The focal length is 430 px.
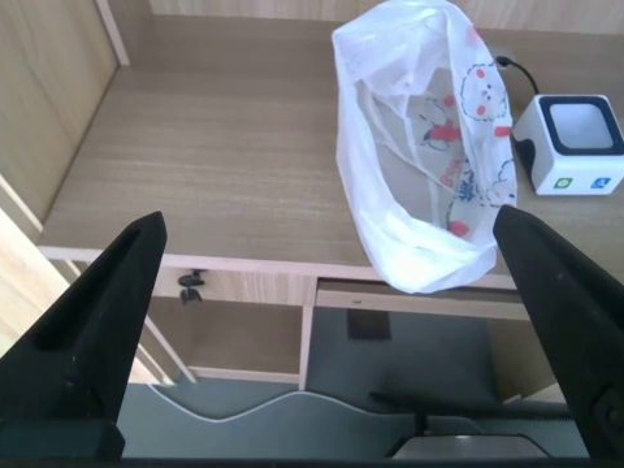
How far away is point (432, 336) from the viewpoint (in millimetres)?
1199

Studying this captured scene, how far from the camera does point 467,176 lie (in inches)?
21.58

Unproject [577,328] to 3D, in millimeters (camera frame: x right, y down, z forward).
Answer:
(57, 20, 95)

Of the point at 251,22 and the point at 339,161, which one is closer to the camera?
the point at 339,161

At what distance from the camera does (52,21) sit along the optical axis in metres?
0.48

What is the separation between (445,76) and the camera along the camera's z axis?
61.3cm

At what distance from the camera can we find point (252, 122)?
0.60 meters

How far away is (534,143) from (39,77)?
1.931 ft

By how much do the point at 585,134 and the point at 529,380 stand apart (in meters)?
0.65

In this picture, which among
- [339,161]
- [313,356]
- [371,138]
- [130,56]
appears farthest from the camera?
[313,356]

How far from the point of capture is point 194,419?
1.04 meters

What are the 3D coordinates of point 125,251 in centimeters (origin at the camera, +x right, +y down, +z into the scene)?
(-4.7, 0.5, 10.6)

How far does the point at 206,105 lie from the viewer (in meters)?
0.61

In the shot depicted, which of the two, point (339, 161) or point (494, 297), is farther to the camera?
point (494, 297)

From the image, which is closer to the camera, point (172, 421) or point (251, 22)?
point (251, 22)

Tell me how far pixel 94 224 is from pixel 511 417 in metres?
1.07

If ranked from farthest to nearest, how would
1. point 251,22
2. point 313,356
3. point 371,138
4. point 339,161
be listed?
point 313,356 → point 251,22 → point 339,161 → point 371,138

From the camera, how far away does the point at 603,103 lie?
553 millimetres

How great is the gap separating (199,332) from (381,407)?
19.37 inches

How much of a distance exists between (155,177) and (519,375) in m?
0.93

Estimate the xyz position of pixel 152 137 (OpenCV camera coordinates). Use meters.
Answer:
(-0.215, -0.130, 0.571)

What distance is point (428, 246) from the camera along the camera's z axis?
40.3 centimetres

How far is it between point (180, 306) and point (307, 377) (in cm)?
40.4
